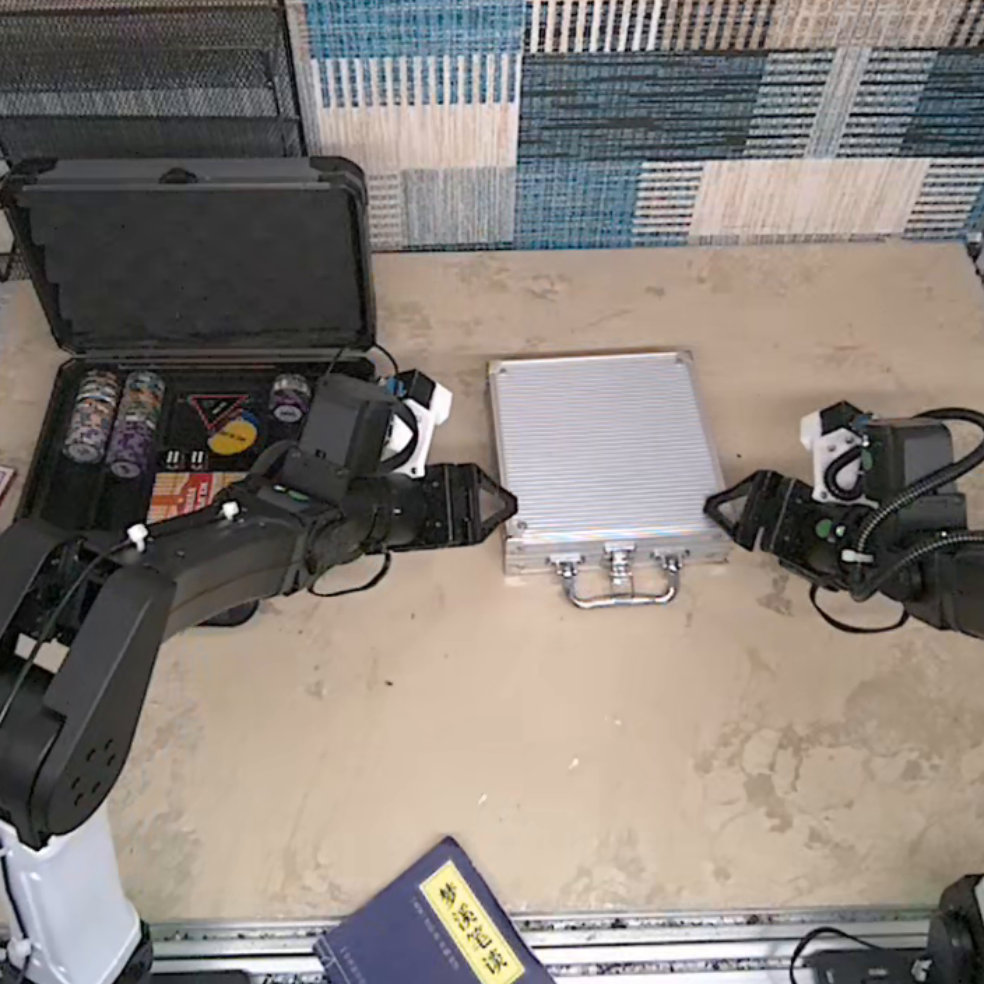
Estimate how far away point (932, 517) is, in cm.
75.7
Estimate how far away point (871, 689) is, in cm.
90.6
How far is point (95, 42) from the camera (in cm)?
105.3
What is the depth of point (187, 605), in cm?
57.9
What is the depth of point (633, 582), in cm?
95.4
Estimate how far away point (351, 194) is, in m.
0.931
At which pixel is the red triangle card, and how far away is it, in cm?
(214, 408), 107.5 cm
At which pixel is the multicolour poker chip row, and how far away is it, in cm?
(113, 413), 105.3 cm
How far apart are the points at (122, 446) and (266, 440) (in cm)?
13.7
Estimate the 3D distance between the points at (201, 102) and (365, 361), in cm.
32.5
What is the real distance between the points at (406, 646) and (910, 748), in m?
0.428
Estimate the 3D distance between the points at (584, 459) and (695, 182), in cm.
39.4
